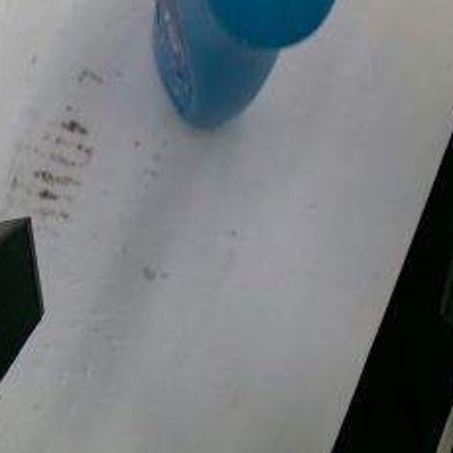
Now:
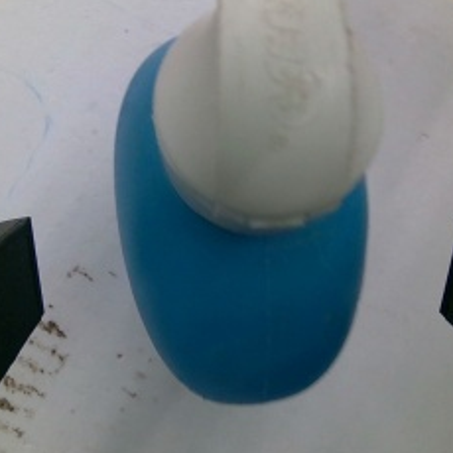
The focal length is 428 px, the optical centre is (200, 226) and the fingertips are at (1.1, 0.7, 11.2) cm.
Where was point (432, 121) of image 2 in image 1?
out of view
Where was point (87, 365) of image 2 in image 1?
[111, 154]
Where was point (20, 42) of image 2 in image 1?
out of view
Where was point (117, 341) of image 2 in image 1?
[132, 131]
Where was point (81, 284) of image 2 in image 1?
[92, 86]
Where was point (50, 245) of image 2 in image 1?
[56, 54]
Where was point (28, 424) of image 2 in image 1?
[71, 208]
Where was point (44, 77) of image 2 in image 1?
out of view
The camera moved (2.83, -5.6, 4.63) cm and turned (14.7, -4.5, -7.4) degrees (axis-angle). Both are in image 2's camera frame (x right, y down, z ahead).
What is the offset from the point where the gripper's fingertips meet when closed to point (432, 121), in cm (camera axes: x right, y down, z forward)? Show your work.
Match in image 1: out of view, so can't triangulate
Depth ~ 26.9 cm
Right of the camera ~ 14.7 cm
Down from the camera ~ -6.7 cm
Offset = (right, down, depth) - fingertips = (14.7, -6.7, 26.9) - (1.1, 0.7, 11.2) = (13.6, -7.4, 15.7) cm
Between the fingers? no
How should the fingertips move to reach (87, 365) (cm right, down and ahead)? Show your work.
Match in image 1: (111, 154)
Lens distortion: small
Corrected for the turn = (111, 154) rotated by (-14.7, 4.5, 7.4) degrees = (149, 256)
Disparity in y = 256 - 365 = -109 px
Pixels from centre = 256 - 226 = 30 px
Depth = (focal length * move down - pixels from centre * move ahead) / disparity = (428 * (-5.6) - 30 * 4.63) / (-109) = (-2396.8 - 138.9) / (-109) = -2535.7 / (-109) = 23.3 cm
Right of the camera = (x - centre x) * depth / focal length = (87 - 200) * 23.3 / 428 = -6.2 cm
Down from the camera = (y - centre y) * depth / focal length = (365 - 226) * 23.3 / 428 = 7.6 cm
Offset = (right, down, depth) - fingertips = (-6.2, 7.6, 23.3) - (1.1, 0.7, 11.2) = (-7.3, 6.9, 12.1) cm
Between the fingers? no
